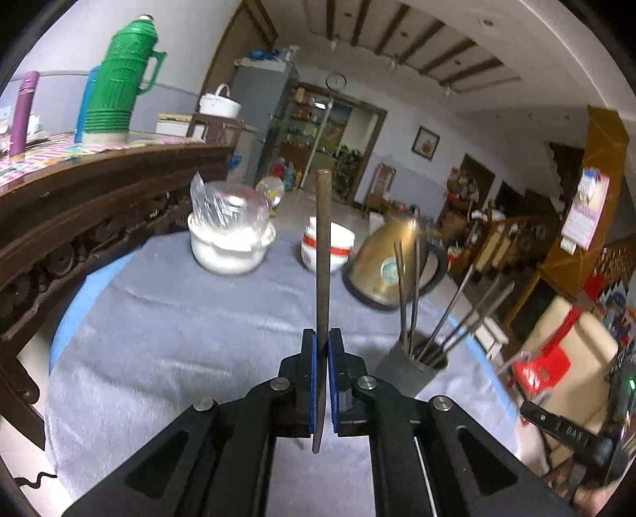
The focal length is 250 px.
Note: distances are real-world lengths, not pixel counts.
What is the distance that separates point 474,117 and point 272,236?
5.393 m

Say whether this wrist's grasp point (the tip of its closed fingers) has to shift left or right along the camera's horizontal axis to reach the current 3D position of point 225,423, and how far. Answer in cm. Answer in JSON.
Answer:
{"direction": "left", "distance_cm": 2.9}

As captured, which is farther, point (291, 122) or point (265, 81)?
point (291, 122)

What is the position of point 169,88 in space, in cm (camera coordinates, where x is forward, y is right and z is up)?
(121.8, -114.6, 143.9)

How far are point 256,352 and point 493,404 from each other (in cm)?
46.9

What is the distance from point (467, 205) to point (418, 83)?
107.38 inches

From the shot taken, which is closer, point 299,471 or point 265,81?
point 299,471

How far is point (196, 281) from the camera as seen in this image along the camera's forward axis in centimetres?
40.3

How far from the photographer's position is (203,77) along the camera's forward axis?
155.7cm

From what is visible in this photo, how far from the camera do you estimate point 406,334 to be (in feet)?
0.941

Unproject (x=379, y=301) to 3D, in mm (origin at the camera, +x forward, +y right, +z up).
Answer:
(507, 133, -60)

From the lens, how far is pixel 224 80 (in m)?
1.942

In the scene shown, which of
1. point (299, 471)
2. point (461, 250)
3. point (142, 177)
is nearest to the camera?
point (299, 471)

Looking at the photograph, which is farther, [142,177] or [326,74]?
[326,74]

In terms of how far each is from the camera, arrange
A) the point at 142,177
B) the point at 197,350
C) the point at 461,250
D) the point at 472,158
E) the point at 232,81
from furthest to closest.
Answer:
the point at 472,158 → the point at 461,250 → the point at 232,81 → the point at 142,177 → the point at 197,350

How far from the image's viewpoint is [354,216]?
402.8 centimetres

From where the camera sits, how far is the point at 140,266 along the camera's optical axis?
369mm

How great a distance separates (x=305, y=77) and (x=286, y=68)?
189.3 cm

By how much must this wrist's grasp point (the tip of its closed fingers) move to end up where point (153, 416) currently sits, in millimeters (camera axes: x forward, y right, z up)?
(54, -177, -121)

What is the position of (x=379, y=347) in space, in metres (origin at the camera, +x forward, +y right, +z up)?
(0.420, 0.113, -0.135)

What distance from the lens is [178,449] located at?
4.8 centimetres

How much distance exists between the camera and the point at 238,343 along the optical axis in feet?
1.074

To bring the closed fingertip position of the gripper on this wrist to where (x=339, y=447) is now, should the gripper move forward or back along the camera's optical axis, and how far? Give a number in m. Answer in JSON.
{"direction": "forward", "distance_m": 0.106}

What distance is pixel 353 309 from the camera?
0.501 metres

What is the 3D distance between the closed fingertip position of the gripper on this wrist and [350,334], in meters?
0.310

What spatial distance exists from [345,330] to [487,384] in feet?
1.124

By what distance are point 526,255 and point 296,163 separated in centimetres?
425.4
